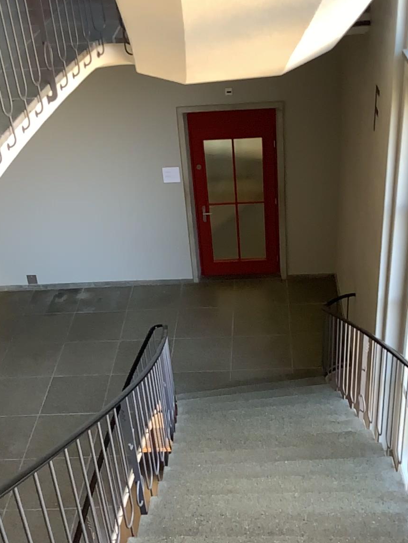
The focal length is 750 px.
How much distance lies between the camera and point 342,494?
4494 millimetres

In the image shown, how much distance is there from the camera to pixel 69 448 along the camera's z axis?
3097 mm

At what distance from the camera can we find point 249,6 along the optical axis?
4.04 m

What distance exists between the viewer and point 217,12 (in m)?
4.14

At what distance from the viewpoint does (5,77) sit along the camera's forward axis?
434 cm

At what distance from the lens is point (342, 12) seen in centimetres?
440

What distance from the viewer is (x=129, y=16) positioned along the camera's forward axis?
445 cm

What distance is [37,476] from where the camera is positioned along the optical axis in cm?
273

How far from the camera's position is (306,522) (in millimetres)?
4075
